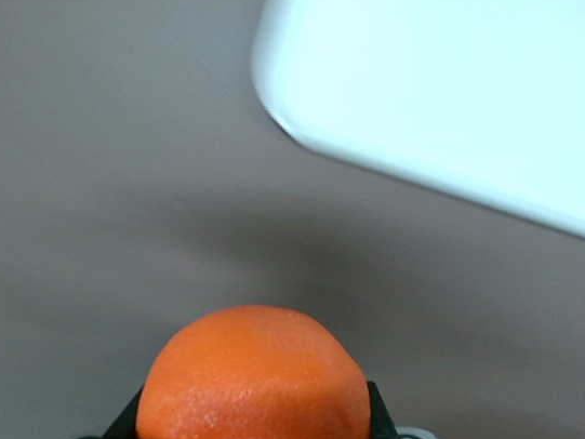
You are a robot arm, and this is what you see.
What's the distance to the point at 557,127 from the camera position (centimeters)? Answer in a sentence.
Answer: The point at 557,127 sits about 24.6 centimetres away.
From where the camera is, is the point at 21,218 the more distant one compared to the point at 480,403? (yes/no)
Answer: No
Please tell me whether the point at 521,14 or the point at 25,404 is farther from the camera. Answer in a sentence.
Answer: The point at 25,404 is the farther one.
camera to the point at 290,239 distance pls
Answer in centimeters. Answer in a sentence.
Answer: It's roughly 25.7 centimetres from the lens.
